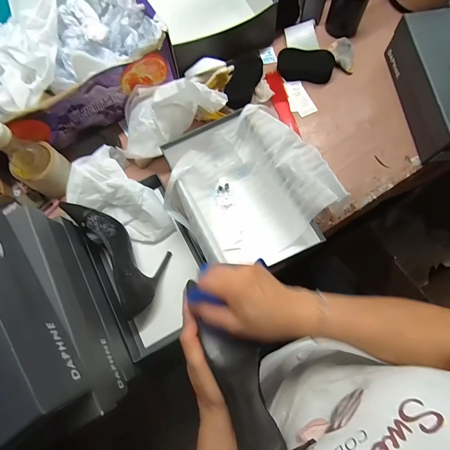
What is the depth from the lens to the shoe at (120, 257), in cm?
53.3
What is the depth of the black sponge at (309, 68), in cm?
66.0
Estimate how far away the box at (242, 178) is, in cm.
53.8
